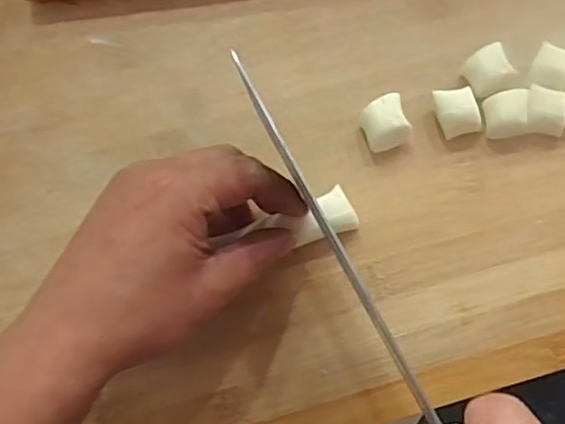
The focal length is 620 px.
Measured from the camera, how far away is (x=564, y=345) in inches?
12.57

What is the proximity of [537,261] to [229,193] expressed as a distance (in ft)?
0.574

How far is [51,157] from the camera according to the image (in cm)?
38.6

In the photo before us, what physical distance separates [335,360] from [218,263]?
3.63 inches

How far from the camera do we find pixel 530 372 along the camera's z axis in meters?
0.323

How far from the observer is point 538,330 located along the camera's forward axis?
1.060ft

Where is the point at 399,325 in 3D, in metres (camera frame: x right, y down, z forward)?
(0.064, 0.062, 0.334)

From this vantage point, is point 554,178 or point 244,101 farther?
point 244,101

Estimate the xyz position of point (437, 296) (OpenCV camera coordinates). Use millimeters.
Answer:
(87, 47, 338)

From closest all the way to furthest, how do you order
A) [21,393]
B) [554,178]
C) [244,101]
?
[21,393] → [554,178] → [244,101]

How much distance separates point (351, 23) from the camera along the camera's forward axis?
38.6 centimetres

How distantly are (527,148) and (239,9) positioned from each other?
19.5cm

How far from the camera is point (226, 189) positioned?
28.8cm

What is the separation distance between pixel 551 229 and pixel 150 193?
8.51 inches

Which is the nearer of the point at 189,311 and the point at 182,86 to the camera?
the point at 189,311

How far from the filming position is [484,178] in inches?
13.69

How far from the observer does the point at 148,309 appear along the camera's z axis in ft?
0.882

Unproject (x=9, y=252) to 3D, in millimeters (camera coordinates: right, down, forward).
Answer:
(-151, 23, 374)

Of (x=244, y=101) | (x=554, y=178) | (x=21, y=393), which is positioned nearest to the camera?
(x=21, y=393)

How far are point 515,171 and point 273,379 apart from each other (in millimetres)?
180

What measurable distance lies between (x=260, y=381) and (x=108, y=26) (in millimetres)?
238

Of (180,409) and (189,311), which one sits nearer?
(189,311)

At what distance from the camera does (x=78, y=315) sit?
266 mm
